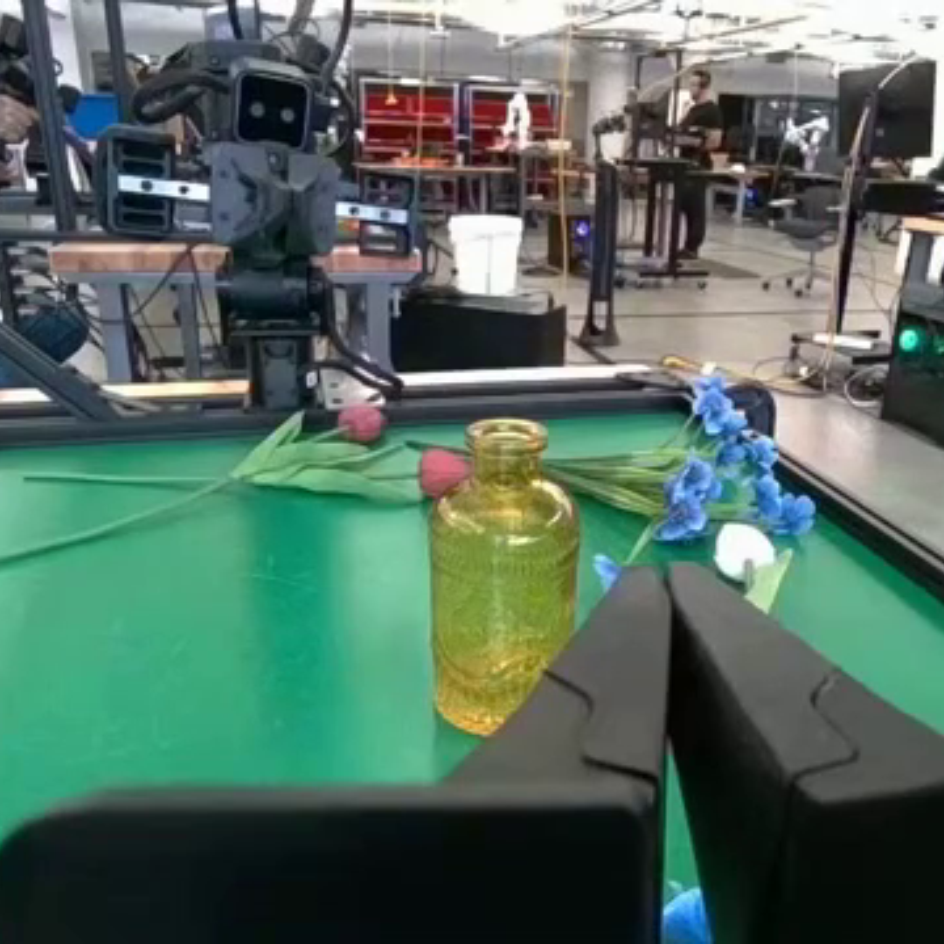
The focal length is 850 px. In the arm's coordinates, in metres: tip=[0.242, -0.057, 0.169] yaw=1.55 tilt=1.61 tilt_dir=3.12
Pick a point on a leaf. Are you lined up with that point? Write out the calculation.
Leaf: at (769, 575)
Going straight down, the gripper lands: below the image
Gap right in the image ~ 0.116 m
Gap up in the image ~ 0.345 m
Image right, in the arm's axes = (cos(yaw), sin(yaw)) = (cos(1.55), sin(1.55)) = (0.021, 1.000)
Image up, in the arm's axes = (-sin(yaw), cos(yaw)) = (-1.000, 0.021)
Move = gap right * image right + gap up * image up = 0.116 * (0.021, 1.000) + 0.345 * (-1.000, 0.021) = (-0.343, 0.123) m
Goal = tip + move = (0.242, -0.057) + (-0.343, 0.123) = (-0.101, 0.066) m
Distance to move = sqrt((-0.343)**2 + 0.123**2) = 0.364 m
Lined up (within 0.02 m)? 0.364 >= 0.02, so no
